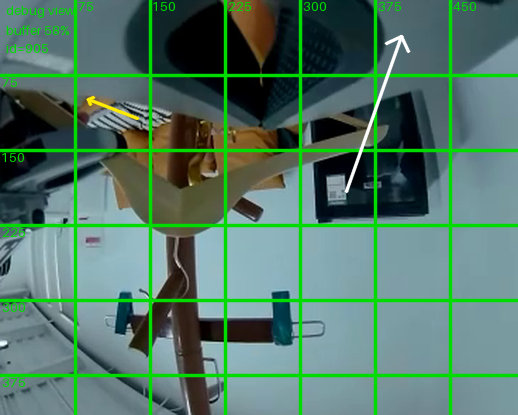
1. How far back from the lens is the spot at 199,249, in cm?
143.2
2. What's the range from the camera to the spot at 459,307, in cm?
74.6
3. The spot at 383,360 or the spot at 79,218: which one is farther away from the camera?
spot at 79,218
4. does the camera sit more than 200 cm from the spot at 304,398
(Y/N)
N.
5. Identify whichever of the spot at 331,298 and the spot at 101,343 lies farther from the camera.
spot at 101,343
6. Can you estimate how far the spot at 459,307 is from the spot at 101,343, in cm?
355.5
